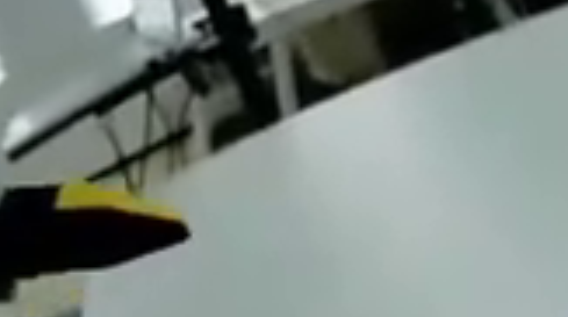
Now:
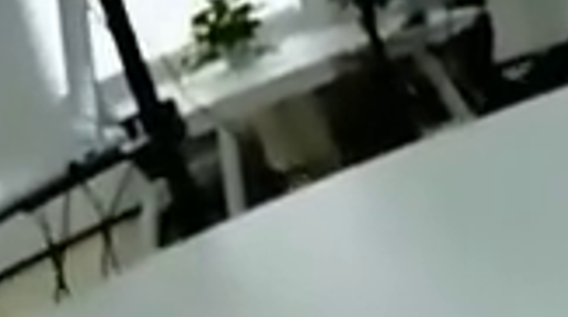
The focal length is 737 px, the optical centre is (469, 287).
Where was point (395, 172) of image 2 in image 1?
[459, 65]
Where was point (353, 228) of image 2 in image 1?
[424, 115]
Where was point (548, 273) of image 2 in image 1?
out of view
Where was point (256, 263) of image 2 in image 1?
[331, 149]
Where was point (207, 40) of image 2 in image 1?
out of view
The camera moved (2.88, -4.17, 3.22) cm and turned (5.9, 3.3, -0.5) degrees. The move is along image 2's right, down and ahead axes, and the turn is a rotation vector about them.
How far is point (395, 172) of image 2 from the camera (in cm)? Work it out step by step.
In image 1: (459, 65)
Lens distortion: too large to triangulate
Depth by eye ~ 71.9 cm
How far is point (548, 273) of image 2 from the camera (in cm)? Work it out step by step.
In image 1: out of view, so can't triangulate
Depth by eye ~ 44.0 cm
